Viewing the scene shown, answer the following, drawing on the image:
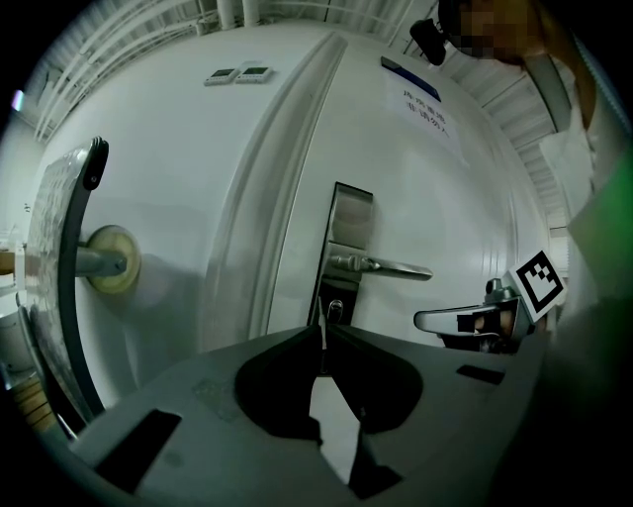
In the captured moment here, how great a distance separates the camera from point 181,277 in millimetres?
200

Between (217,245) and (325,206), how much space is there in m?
0.180

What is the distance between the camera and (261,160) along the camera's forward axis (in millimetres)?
223

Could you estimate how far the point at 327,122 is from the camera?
0.787ft

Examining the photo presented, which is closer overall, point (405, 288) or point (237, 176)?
point (237, 176)

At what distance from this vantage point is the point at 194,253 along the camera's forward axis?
0.675 ft

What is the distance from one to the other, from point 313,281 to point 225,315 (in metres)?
0.148

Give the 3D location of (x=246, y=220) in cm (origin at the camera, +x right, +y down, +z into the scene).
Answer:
(-11.2, -4.9, 21.5)

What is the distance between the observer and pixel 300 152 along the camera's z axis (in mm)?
231

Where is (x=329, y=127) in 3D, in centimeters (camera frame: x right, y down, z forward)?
(2.0, -24.1, 23.9)

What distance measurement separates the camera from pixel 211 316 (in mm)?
196

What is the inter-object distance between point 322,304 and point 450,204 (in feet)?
1.245

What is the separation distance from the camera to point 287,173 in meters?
0.228

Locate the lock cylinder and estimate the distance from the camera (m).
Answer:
(336, 309), 0.212 m

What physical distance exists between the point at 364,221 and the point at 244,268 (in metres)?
0.199

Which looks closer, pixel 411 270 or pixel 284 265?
pixel 411 270

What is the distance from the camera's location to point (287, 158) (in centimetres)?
23.0
